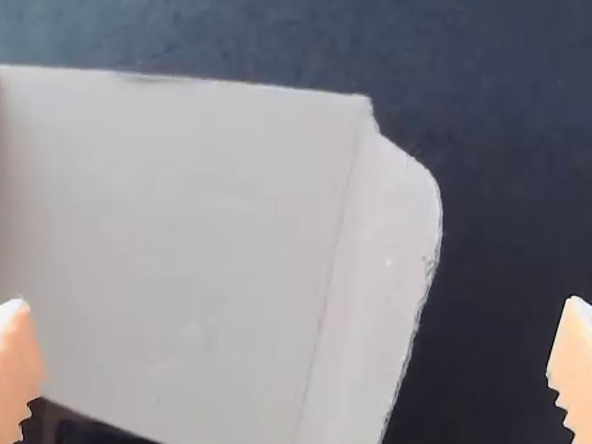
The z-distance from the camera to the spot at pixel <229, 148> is 0.238 meters.
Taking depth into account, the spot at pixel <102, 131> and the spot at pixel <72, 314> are 0.068 meters apart.
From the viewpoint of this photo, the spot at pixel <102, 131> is 0.254 meters away.
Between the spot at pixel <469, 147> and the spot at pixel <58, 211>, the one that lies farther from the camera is the spot at pixel <469, 147>.
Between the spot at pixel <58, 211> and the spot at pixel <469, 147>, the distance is 0.182 meters.
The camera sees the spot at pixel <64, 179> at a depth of 0.254 meters.
